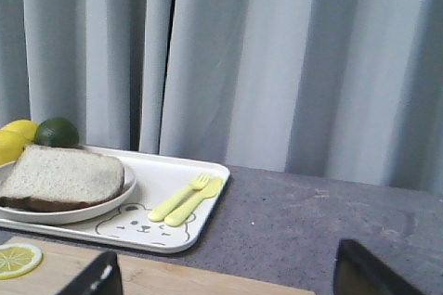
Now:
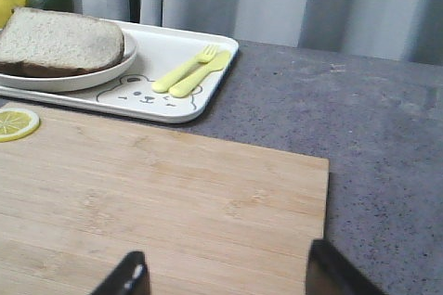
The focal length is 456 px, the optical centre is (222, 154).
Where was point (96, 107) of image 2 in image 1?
[95, 239]
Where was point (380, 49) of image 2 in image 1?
[360, 174]
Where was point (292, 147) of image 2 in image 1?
[280, 277]
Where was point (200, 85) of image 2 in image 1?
[193, 213]
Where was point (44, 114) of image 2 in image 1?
[46, 248]
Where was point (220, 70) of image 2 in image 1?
[213, 197]
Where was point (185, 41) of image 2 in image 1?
[180, 168]
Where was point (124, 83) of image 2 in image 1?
[123, 212]
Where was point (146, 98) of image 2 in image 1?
[142, 228]
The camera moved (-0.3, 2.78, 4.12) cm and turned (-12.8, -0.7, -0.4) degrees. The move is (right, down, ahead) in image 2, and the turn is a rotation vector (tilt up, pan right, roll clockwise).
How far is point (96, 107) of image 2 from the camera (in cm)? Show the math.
Match in image 1: (95, 239)
Lens distortion: small
Without the rotation = (95, 239) rotated by (12.8, 0.7, 0.4) degrees = (103, 135)
Shift in y = 135 - 107 = 28 px
Pixels from centre = 135 - 154 = -19 px
Depth = (focal length · move down - pixels from centre · move ahead) / shift = (456 · 2.78 - (-19) · 4.12) / 28 = (1267.68 - (-78.28)) / 28 = 1345.96 / 28 = 48.1 cm
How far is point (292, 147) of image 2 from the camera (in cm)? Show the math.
Match in image 1: (280, 277)
Lens distortion: small
Without the rotation = (280, 277) rotated by (12.8, 0.7, 0.4) degrees = (283, 173)
Shift in y = 173 - 147 = 26 px
Pixels from centre = 173 - 154 = 19 px
Depth = (focal length · move down - pixels from centre · move ahead) / shift = (456 · 2.78 - 19 · 4.12) / 26 = (1267.68 - 78.28) / 26 = 1189.4 / 26 = 45.7 cm
